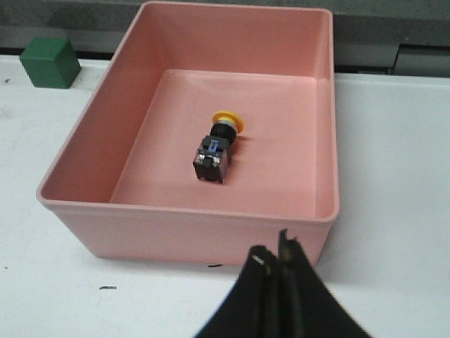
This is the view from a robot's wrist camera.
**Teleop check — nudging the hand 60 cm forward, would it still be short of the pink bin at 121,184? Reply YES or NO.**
NO

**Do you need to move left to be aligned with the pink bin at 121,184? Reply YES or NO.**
YES

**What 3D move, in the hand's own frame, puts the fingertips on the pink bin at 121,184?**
left by 16.6 cm; down by 11.3 cm; forward by 32.2 cm

